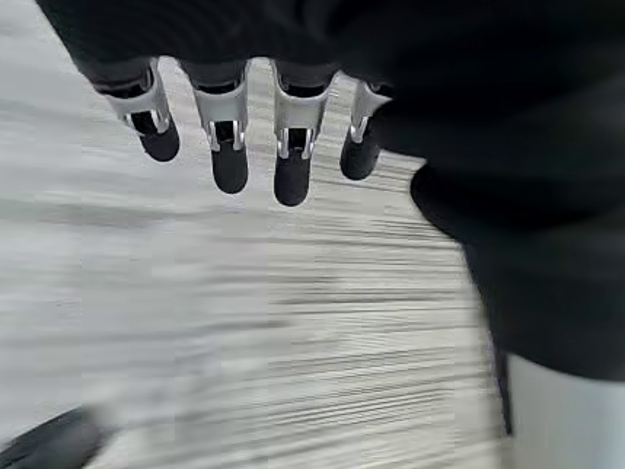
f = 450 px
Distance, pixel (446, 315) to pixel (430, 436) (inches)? 9.1 in.
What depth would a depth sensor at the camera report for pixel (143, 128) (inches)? 5.8 in.
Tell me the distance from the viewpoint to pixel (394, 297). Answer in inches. 34.5 in.
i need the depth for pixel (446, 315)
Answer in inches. 36.9 in.
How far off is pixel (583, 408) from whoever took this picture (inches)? 3.0 in.
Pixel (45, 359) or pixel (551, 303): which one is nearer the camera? Pixel (551, 303).
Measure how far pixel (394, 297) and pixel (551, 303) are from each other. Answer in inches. 32.4 in.
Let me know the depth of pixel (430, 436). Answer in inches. 33.6 in.
